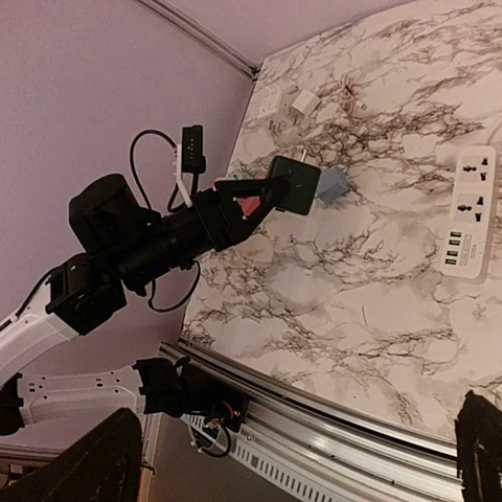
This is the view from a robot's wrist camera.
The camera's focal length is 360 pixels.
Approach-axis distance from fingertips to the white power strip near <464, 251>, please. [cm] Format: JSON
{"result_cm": 25.9}
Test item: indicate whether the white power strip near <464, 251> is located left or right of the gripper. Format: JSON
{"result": "right"}
